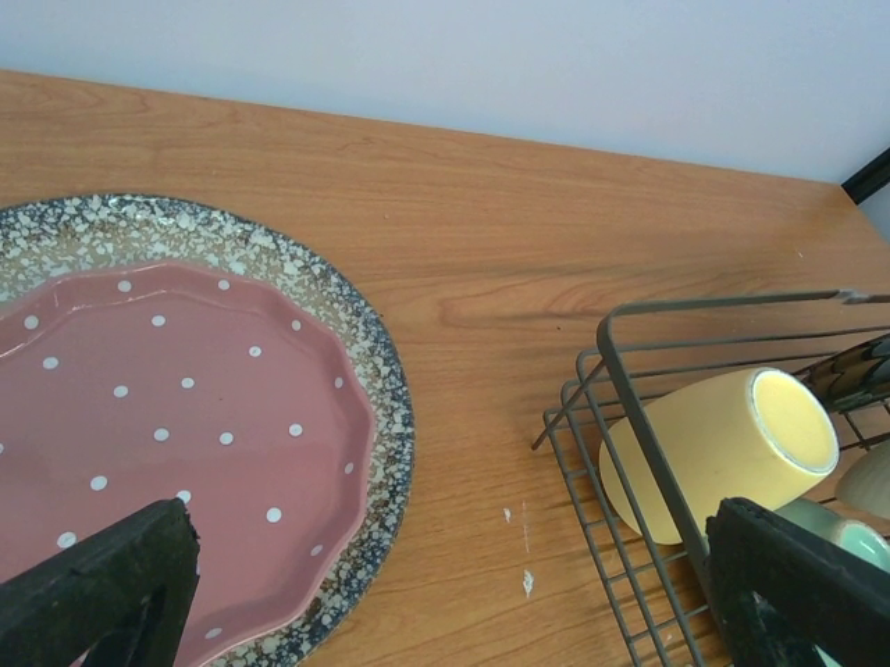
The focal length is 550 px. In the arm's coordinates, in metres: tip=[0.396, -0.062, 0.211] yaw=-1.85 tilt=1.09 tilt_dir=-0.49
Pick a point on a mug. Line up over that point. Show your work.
Mug: at (711, 450)
Going straight down, the gripper lands at: (294, 642)
Gap right in the picture ≈ 0.181 m
Gap up in the picture ≈ 0.084 m
Picture right, in the arm's axes = (cos(yaw), sin(yaw)) = (cos(-1.85), sin(-1.85)) = (-0.276, -0.961)
Picture up, in the arm's axes = (-sin(yaw), cos(yaw)) = (0.961, -0.276)
Move = gap right × picture right + gap up × picture up = 0.181 × (-0.276, -0.961) + 0.084 × (0.961, -0.276) = (0.031, -0.197) m
New position = tip + move = (0.396, -0.062) + (0.031, -0.197) = (0.427, -0.259) m
Distance to move = √(0.031² + (-0.197)²) = 0.199 m
Already lined up (within 0.02 m)? 0.199 ≥ 0.02, so no
